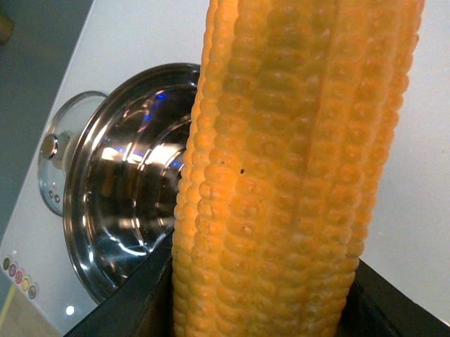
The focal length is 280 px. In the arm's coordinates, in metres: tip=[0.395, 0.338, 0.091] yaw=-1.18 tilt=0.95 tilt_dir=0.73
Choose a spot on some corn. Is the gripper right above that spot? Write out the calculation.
Corn: pixel (282, 176)
Spot straight below the gripper: (247, 234)
Error right in the image ≈ 0.023 m
Error up in the image ≈ 0.006 m
Image right, in the arm's axes = (cos(yaw), sin(yaw)) = (cos(-1.18), sin(-1.18)) = (0.381, -0.925)
Image up, in the arm's axes = (-sin(yaw), cos(yaw)) = (0.925, 0.381)
Move = error right * image right + error up * image up = 0.023 * (0.381, -0.925) + 0.006 * (0.925, 0.381) = (0.014, -0.019) m
Target = tip + move = (0.395, 0.338) + (0.014, -0.019) = (0.409, 0.319) m
Distance to move = sqrt(0.014^2 + (-0.019)^2) = 0.024 m
Lined up (within 0.02 m)? 0.024 >= 0.02, so no
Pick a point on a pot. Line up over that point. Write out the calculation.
Pot: pixel (120, 189)
Spot straight below the gripper: (247, 234)
Error right in the image ≈ -0.227 m
Error up in the image ≈ 0.085 m
Image right, in the arm's axes = (cos(yaw), sin(yaw)) = (cos(-1.18), sin(-1.18)) = (0.381, -0.925)
Image up, in the arm's axes = (-sin(yaw), cos(yaw)) = (0.925, 0.381)
Move = error right * image right + error up * image up = -0.227 * (0.381, -0.925) + 0.085 * (0.925, 0.381) = (-0.008, 0.242) m
Target = tip + move = (0.395, 0.338) + (-0.008, 0.242) = (0.387, 0.580) m
Distance to move = sqrt((-0.008)^2 + 0.242^2) = 0.242 m
Lined up already (within 0.02 m)? 0.242 >= 0.02, so no
